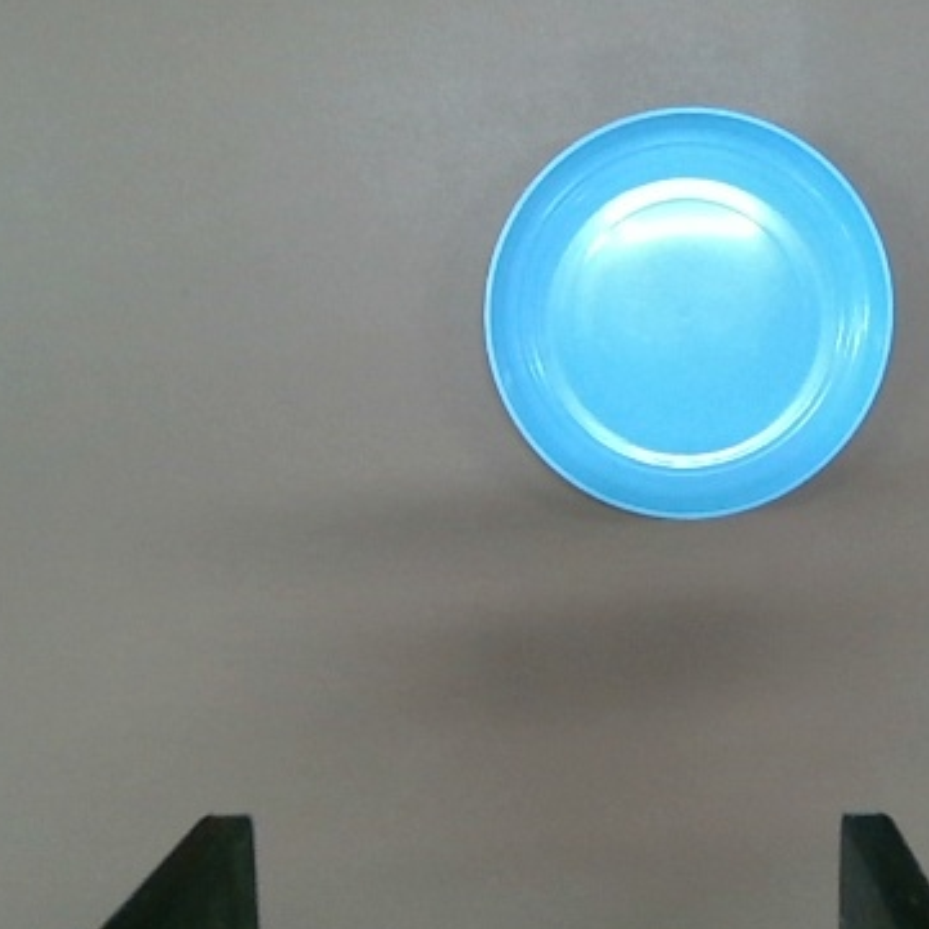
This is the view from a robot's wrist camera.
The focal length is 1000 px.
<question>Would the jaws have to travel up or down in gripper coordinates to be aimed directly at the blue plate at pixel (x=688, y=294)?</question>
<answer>Move up.</answer>
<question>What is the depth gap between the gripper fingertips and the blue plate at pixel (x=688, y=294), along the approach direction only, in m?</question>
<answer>Approx. 0.347 meters.</answer>
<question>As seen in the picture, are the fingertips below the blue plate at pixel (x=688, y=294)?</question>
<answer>Yes.</answer>
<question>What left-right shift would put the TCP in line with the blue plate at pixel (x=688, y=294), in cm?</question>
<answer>Maybe 4.7 centimeters right.</answer>
